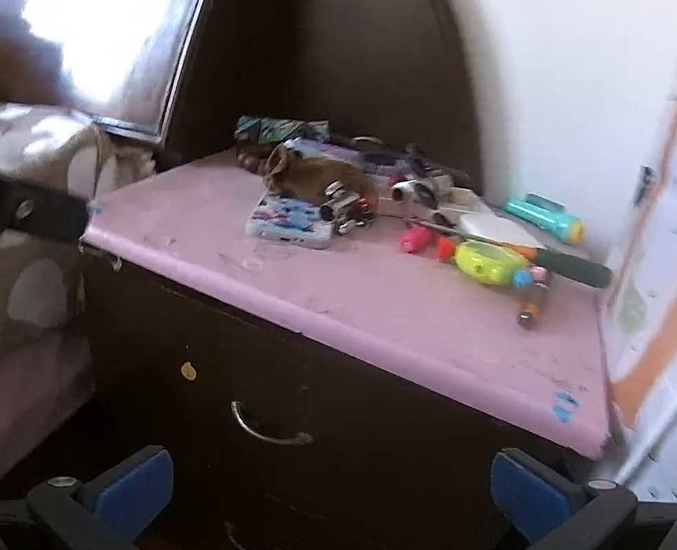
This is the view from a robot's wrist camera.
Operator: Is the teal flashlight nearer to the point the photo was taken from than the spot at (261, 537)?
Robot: No.
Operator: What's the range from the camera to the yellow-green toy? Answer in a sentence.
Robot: Measured from the camera, the yellow-green toy is 416 millimetres away.
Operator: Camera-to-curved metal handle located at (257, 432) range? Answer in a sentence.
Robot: The curved metal handle located at (257, 432) sits 402 millimetres from the camera.
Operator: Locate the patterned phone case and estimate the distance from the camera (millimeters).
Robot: (292, 220), 451 millimetres
